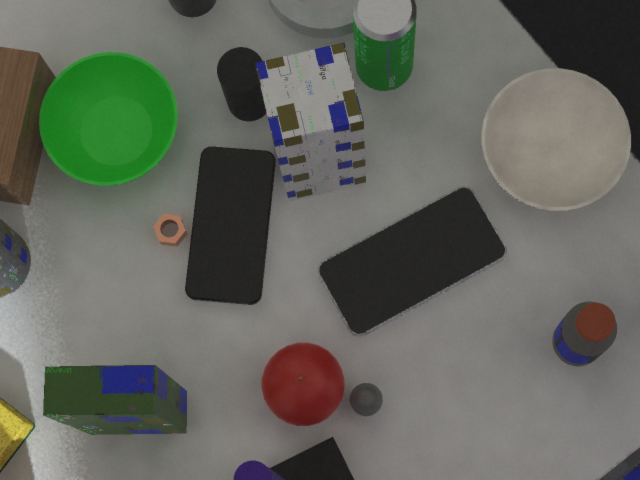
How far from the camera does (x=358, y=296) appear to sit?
119.5 centimetres

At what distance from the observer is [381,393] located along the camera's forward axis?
3.827 ft

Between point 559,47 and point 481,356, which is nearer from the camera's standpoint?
point 481,356

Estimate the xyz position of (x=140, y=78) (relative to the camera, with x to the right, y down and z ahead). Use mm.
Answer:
(-164, -147, 1236)

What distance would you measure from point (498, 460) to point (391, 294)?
0.171 meters

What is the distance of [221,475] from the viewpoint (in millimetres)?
1174

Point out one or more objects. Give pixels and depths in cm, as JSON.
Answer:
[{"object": "nut", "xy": [163, 223], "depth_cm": 121.6}, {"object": "phone", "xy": [230, 225], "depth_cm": 121.5}]

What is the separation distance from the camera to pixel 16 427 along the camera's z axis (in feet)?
3.808

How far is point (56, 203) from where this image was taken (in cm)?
123.5

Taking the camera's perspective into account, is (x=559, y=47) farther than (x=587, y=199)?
Yes

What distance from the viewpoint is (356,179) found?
120.4 centimetres

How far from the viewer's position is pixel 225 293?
1201mm

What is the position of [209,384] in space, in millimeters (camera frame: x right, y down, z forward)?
(-97, 127, 1192)

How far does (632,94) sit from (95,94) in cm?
85.4

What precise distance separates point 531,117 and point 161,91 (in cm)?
33.6

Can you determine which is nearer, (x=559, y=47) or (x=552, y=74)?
(x=552, y=74)

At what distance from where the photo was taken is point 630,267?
3.932ft

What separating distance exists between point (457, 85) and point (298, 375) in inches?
12.42
